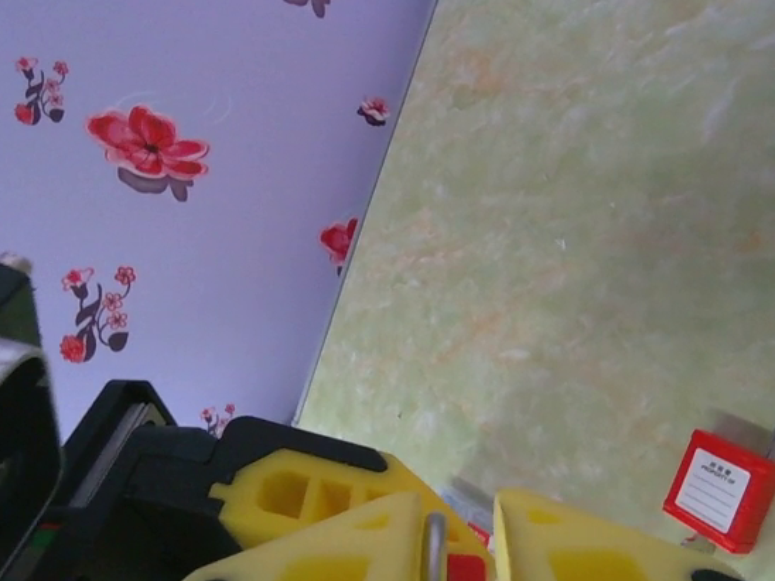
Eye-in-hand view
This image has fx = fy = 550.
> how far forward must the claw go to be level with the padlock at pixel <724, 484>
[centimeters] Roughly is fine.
13 centimeters
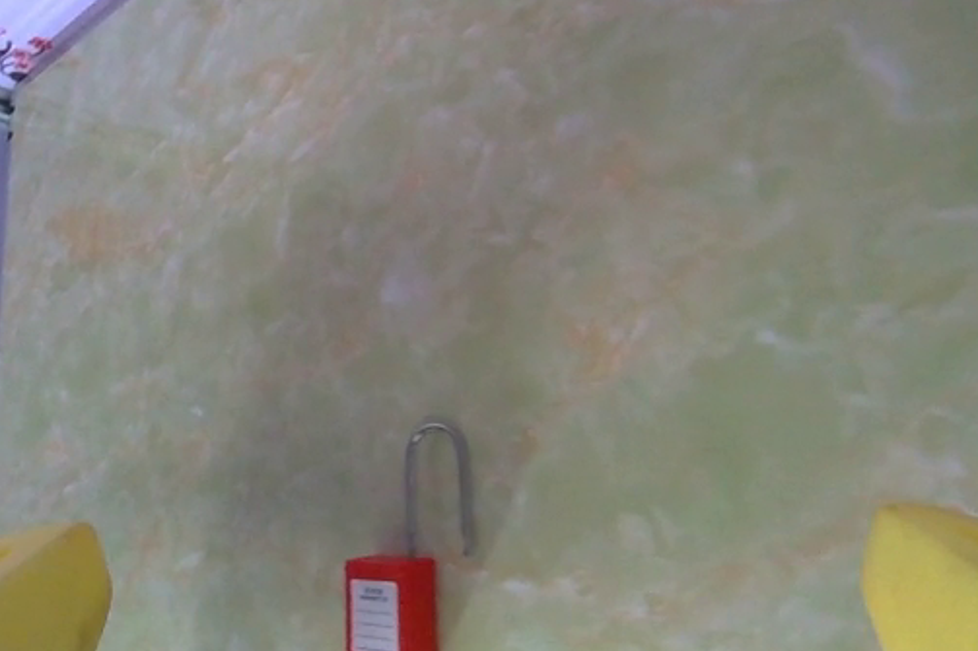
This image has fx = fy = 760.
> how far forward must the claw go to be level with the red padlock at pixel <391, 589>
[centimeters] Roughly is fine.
16 centimeters
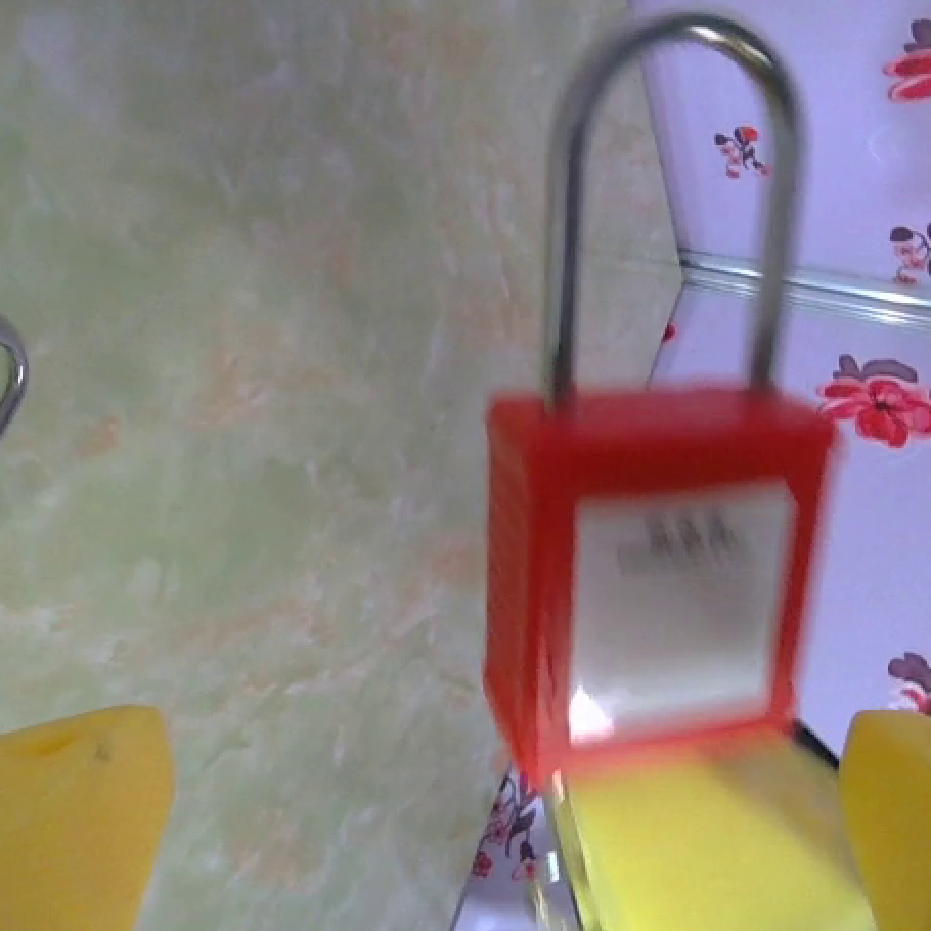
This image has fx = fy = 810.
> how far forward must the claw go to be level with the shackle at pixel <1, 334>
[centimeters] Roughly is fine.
12 centimeters
